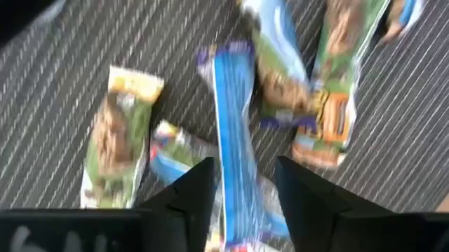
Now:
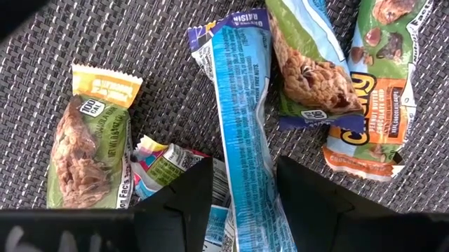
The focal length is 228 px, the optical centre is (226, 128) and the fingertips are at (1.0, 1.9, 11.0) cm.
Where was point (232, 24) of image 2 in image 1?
[229, 50]
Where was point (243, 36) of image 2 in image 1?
[236, 59]
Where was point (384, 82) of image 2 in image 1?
[334, 96]
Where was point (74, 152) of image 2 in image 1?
[110, 132]
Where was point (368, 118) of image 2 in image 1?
[323, 122]
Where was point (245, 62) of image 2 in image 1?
[236, 77]
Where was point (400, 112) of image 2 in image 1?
[344, 118]
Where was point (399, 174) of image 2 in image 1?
[343, 161]
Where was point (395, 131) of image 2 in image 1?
[340, 131]
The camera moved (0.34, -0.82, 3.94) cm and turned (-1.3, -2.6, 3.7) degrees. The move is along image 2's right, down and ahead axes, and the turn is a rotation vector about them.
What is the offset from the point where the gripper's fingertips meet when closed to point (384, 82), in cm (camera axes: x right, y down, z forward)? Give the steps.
In image 1: (334, 96)
Lens distortion: small
Without the rotation = (334, 96) rotated by (1.3, 2.6, -3.7) degrees = (345, 82)
Parallax in x = 345 - 384 = -39 px
Pixels from centre = 345 - 226 = 119 px
Depth = (focal length * move right - pixels from centre * move ahead) / parallax = (228 * 0.34 - 119 * 3.94) / (-39) = (77.52 - 468.86) / (-39) = -391.34 / (-39) = 10.0 cm
Right of the camera = (x - centre x) * depth / focal length = (384 - 226) * 10.0 / 228 = 6.9 cm
Down from the camera = (y - centre y) * depth / focal length = (82 - 128) * 10.0 / 228 = -2.0 cm
From the fingertips = (right, down, depth) - fingertips = (6.9, -2.0, 10.0) - (1.0, 1.9, 11.0) = (5.9, -3.9, -1.0) cm
Would the fingertips close on that exact spot? no
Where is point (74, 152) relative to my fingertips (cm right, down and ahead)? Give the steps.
In image 1: (110, 132)
Lens distortion: small
Without the rotation = (110, 132) rotated by (1.3, 2.6, -3.7) degrees = (123, 134)
Parallax in x = 123 - 74 = 49 px
Pixels from centre = 123 - 226 = -103 px
Depth = (focal length * move right - pixels from centre * move ahead) / parallax = (228 * 0.34 - (-103) * 3.94) / 49 = (77.52 - (-405.82)) / 49 = 483.34 / 49 = 9.9 cm
Right of the camera = (x - centre x) * depth / focal length = (74 - 226) * 9.9 / 228 = -6.6 cm
Down from the camera = (y - centre y) * depth / focal length = (152 - 128) * 9.9 / 228 = 1.0 cm
From the fingertips = (right, down, depth) - fingertips = (-6.6, 1.0, 9.9) - (1.0, 1.9, 11.0) = (-7.6, -0.9, -1.1) cm
Would the fingertips close on that exact spot? no
